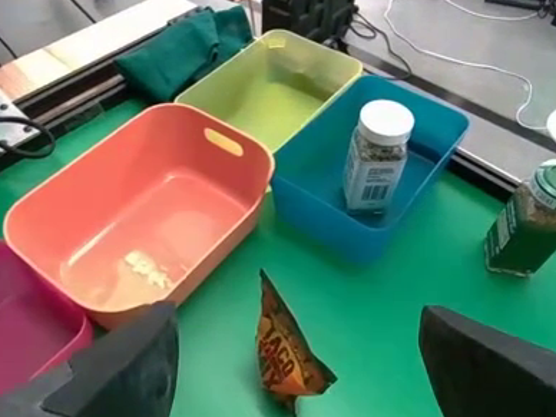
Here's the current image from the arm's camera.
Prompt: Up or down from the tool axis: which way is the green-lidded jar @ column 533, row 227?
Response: down

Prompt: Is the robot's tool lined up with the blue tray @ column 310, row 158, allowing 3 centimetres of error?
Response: Nope

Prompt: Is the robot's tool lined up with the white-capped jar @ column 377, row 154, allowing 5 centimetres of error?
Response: Nope

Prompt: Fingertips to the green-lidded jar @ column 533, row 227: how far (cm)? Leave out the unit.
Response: 32.7

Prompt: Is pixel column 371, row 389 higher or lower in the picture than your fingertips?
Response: Lower

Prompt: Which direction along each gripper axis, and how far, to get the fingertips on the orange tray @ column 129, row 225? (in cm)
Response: left: 13.9, down: 8.8, forward: 33.3

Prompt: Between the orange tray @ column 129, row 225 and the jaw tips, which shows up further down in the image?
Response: The jaw tips

